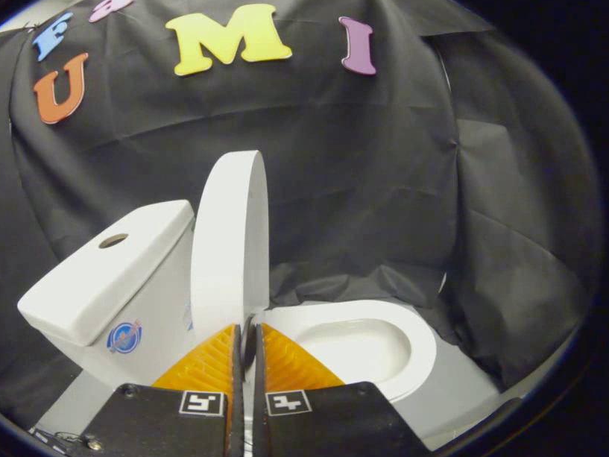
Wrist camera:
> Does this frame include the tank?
yep
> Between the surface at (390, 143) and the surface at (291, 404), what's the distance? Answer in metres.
Roughly 0.980 m in a straight line.
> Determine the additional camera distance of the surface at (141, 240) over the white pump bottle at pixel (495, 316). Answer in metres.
I can't see the white pump bottle here.
